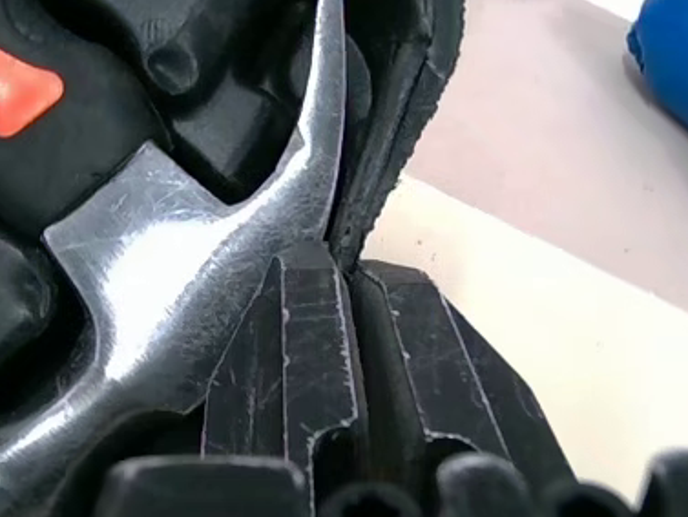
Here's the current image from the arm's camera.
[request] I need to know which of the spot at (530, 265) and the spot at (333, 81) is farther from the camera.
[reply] spot at (530, 265)
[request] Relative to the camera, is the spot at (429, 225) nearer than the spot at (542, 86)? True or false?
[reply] True
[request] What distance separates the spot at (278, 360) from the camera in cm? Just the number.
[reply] 7.5
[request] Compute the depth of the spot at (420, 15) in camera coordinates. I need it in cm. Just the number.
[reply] 11.8
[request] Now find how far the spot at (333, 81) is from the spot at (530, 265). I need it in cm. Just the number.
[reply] 14.7
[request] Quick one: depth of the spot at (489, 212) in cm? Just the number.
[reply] 26.6
